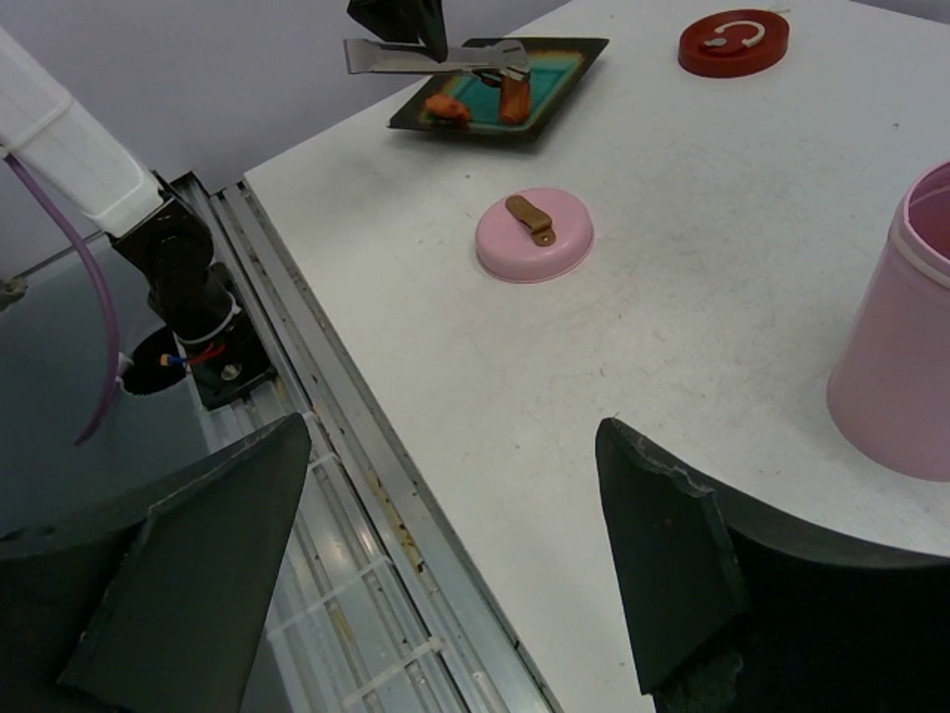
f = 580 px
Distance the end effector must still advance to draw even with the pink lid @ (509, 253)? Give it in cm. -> Approx. 31.9 centimetres.
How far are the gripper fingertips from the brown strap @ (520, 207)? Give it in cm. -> Around 42.5 centimetres to the brown strap @ (520, 207).
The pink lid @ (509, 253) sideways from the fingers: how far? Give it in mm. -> Best guess: 34 millimetres to the right.
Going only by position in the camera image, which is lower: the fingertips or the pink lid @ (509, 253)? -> The fingertips are lower in the camera image.
